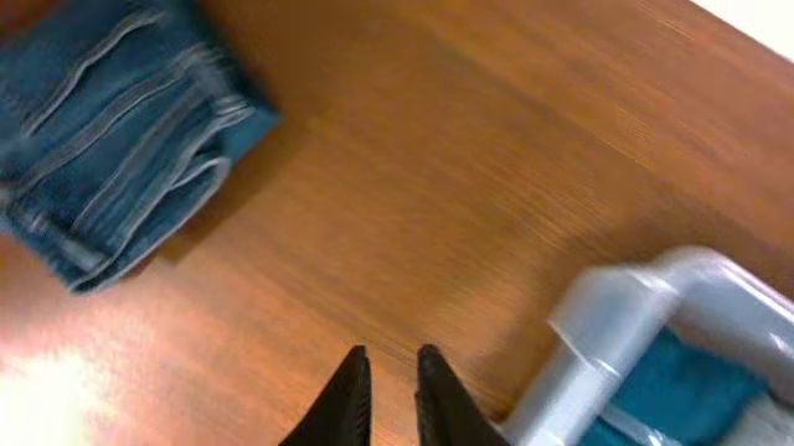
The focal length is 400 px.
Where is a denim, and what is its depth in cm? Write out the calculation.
Position in the image: (137, 113)
Edges: (24, 35), (184, 221)
Apparent size = √((184 − 24)² + (221 − 35)²) = 245 px
Physical size ≈ 19.5 cm
Depth = focal length × physical size / apparent size = 400 × 19.5 / 245 = 31.8 cm
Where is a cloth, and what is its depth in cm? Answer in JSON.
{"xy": [687, 390], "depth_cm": 27.6}
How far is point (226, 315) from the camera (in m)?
0.37
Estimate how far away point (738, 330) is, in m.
0.27
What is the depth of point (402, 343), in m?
0.36
